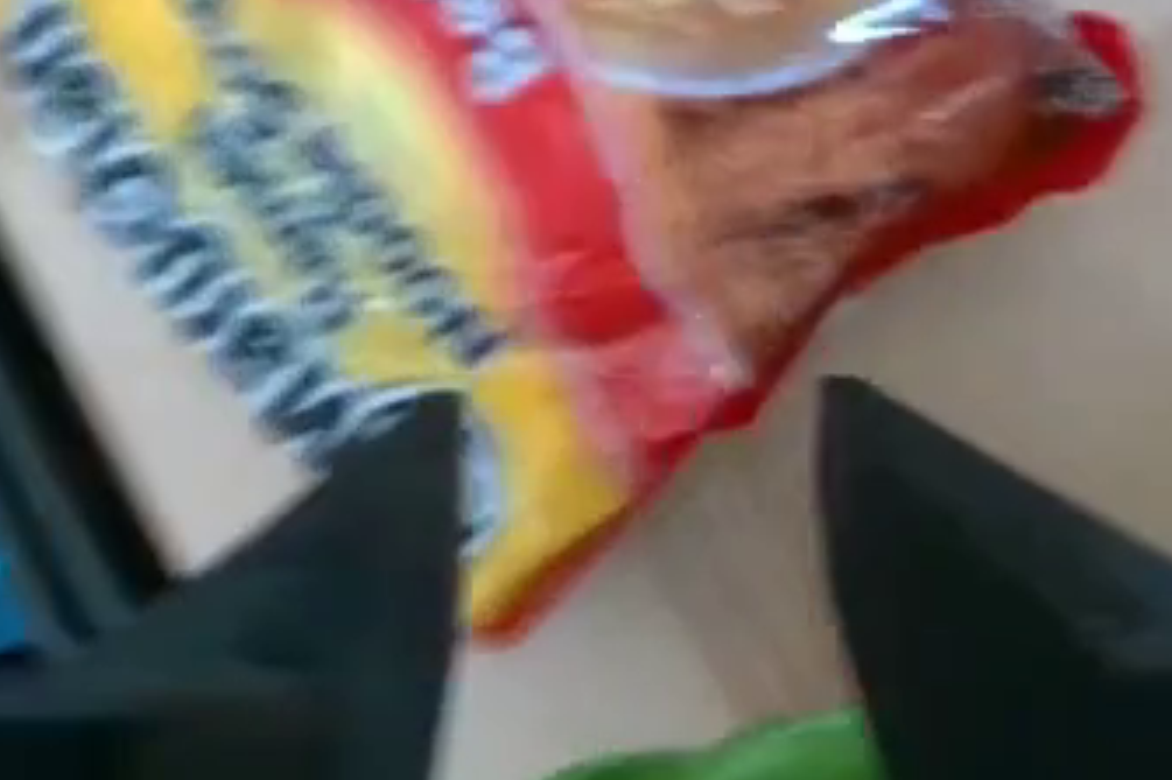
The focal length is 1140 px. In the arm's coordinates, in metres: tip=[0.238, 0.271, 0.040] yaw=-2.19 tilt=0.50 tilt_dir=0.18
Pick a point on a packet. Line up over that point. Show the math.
Packet: pixel (516, 78)
Where the gripper would land: (674, 425)
Gap right in the picture ≈ -0.019 m
Gap up in the picture ≈ 0.038 m
Picture right, in the arm's axes = (cos(yaw), sin(yaw)) = (cos(-2.19), sin(-2.19)) = (-0.580, -0.814)
Picture up, in the arm's axes = (-sin(yaw), cos(yaw)) = (0.814, -0.580)
Move = gap right × picture right + gap up × picture up = -0.019 × (-0.580, -0.814) + 0.038 × (0.814, -0.580) = (0.042, -0.007) m
Goal = tip + move = (0.238, 0.271) + (0.042, -0.007) = (0.280, 0.264) m
Distance to move = √(0.042² + (-0.007)²) = 0.043 m
Lined up before the move (within 0.02 m)? 0.043 ≥ 0.02, so no
